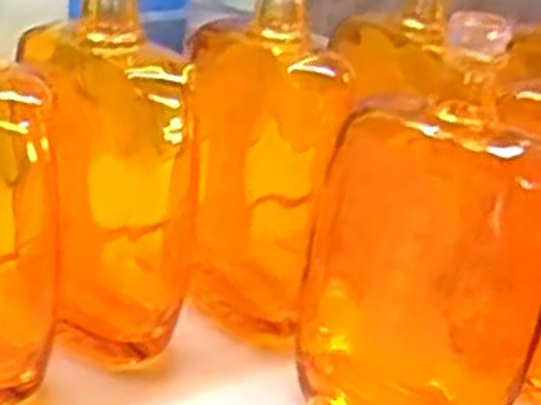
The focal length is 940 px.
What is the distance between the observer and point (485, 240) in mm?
392

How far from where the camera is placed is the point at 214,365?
0.487 meters

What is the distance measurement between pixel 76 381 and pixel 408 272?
0.175 metres

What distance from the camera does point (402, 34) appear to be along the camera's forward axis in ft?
1.722

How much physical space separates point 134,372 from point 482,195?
20.0 centimetres

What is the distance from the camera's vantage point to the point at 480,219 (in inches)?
15.28

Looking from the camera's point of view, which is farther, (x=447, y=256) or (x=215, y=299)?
(x=215, y=299)

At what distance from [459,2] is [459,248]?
2.518 ft

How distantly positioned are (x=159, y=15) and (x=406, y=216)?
51.2 cm

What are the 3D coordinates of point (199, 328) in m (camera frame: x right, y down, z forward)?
(-0.038, 0.068, 0.503)

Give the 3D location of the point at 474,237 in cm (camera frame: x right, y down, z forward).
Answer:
(8.3, 1.4, 39.1)

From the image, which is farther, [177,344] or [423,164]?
[177,344]

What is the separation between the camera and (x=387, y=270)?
16.14 inches

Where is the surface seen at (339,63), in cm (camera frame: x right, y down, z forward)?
(3.5, -7.0, 48.7)

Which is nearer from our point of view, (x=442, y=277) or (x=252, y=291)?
(x=442, y=277)

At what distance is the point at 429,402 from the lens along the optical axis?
444 millimetres

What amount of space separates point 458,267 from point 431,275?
0.012 metres

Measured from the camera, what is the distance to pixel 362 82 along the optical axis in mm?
543

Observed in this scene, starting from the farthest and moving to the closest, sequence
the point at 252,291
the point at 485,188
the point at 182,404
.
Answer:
1. the point at 252,291
2. the point at 182,404
3. the point at 485,188

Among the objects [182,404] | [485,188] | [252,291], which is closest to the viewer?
[485,188]

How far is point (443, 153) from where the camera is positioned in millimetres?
388

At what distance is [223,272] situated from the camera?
1.716ft

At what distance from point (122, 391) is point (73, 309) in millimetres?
49
